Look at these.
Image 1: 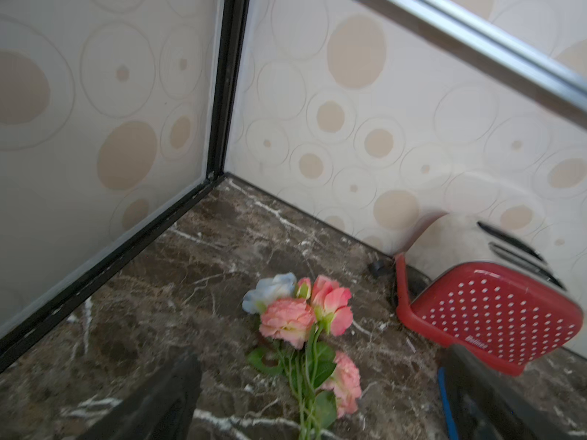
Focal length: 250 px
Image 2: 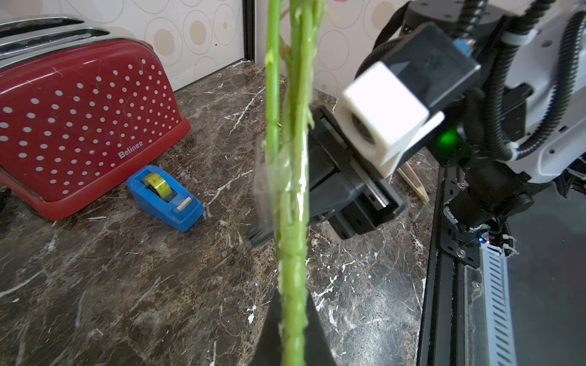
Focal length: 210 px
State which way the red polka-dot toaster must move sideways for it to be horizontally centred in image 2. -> right
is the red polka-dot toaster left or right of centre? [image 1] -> right
